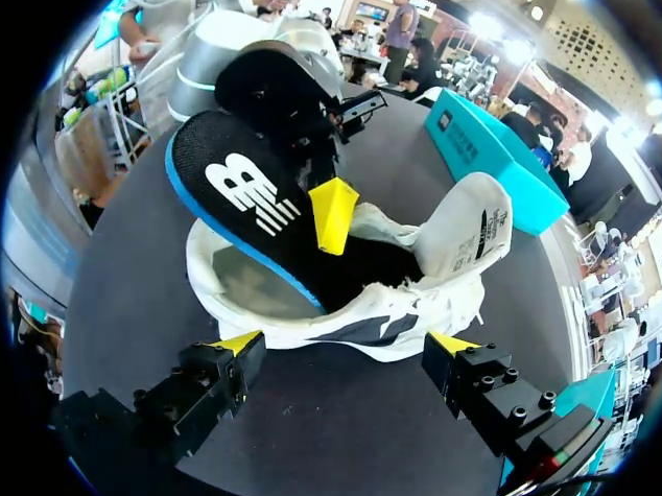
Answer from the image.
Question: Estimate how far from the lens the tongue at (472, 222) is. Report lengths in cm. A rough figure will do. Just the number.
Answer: 11

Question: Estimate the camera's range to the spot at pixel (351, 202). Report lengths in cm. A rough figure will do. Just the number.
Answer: 12

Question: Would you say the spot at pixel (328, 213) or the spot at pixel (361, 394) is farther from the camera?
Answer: spot at pixel (361, 394)

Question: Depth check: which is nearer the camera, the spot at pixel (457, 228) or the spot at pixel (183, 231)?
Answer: spot at pixel (457, 228)

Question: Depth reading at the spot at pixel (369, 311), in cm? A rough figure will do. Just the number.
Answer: 12

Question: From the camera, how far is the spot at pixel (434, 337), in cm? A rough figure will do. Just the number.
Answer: 10

